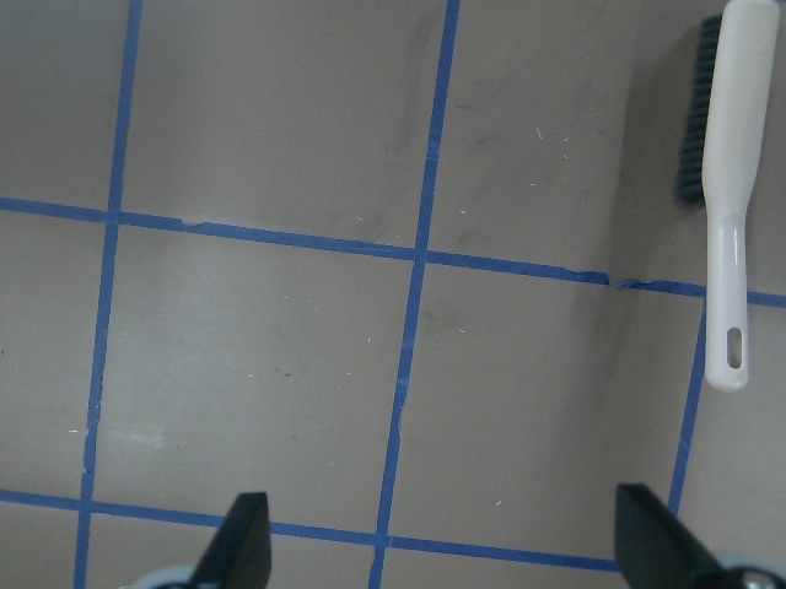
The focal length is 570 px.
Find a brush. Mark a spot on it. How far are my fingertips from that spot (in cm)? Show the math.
Where the fingertips would meet: pixel (437, 501), depth ≈ 16.0 cm
Brush: pixel (725, 129), depth ≈ 39.6 cm
Ahead = object depth - fingertip depth = 39.6 - 16.0 = 23.6 cm
Right of the fingertips ≈ 21.8 cm
Down from the fingertips ≈ -17.4 cm
Distance = √(ahead² + right² + down²) = √(23.6² + 21.8² + (-17.4)²) = 36.5 cm
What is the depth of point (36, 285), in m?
0.453
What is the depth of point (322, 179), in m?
0.448
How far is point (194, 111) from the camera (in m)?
0.442
